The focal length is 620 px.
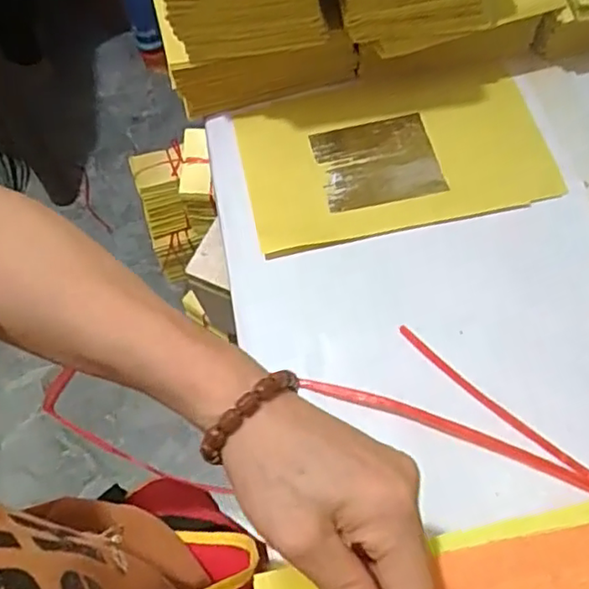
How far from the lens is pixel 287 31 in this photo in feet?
1.643

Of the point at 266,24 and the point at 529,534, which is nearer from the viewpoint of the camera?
the point at 529,534

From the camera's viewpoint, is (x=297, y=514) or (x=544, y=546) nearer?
(x=297, y=514)

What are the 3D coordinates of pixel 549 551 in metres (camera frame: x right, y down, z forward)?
(0.116, 0.117, 0.281)

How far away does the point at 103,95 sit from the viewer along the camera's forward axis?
1.914 m

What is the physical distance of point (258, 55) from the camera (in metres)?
0.523

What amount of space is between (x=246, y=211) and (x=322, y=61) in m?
0.160

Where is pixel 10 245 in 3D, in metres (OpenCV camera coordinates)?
(-0.130, -0.023, 0.283)

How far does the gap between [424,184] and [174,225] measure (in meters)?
0.953

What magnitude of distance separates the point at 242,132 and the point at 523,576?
43.1 centimetres

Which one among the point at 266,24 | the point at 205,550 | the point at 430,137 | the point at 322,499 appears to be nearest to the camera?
the point at 322,499

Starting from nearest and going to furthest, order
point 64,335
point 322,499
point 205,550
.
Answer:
point 322,499 < point 64,335 < point 205,550

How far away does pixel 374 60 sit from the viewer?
0.569 meters

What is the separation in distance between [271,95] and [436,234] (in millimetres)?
205

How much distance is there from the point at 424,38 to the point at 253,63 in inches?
5.79

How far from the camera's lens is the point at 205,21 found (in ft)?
1.580

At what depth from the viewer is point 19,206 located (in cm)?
29.7

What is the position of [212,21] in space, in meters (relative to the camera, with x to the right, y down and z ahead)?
(-0.064, -0.213, 0.482)

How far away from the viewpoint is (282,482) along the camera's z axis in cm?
23.2

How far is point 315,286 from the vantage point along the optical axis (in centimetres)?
49.7

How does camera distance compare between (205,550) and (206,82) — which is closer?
(205,550)

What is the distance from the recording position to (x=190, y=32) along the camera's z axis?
0.491 meters

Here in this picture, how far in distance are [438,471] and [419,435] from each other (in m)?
0.026
